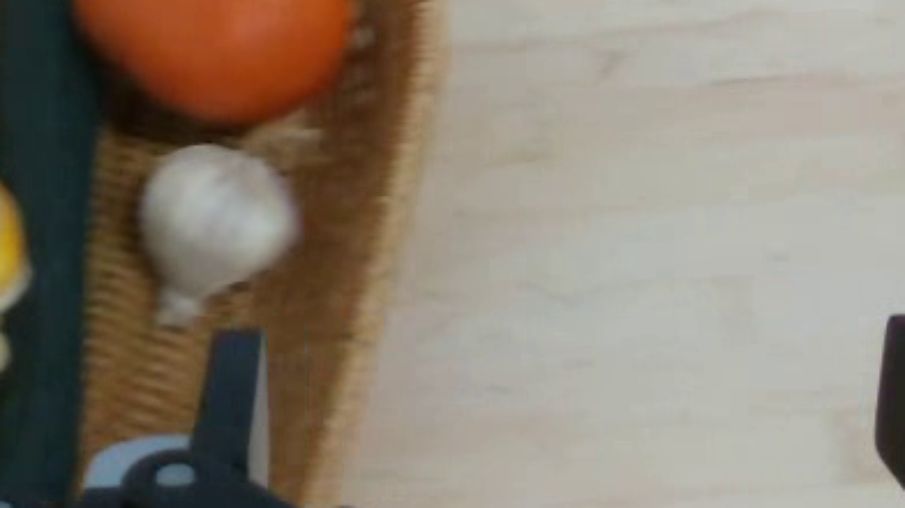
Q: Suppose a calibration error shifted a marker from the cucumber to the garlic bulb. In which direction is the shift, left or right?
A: Right.
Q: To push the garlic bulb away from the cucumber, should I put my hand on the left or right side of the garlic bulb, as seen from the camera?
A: Left.
